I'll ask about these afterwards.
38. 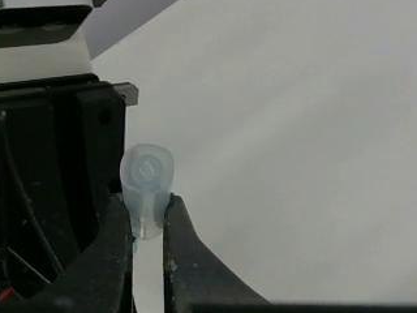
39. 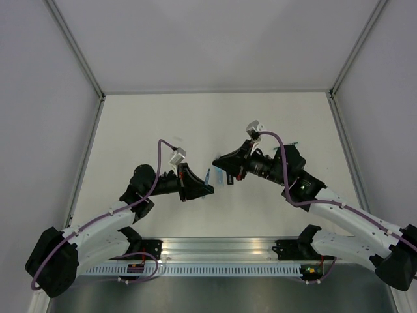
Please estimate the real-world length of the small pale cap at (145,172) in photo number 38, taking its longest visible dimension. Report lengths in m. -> 0.026 meters
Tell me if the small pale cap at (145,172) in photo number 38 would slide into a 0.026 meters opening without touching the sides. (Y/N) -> Y
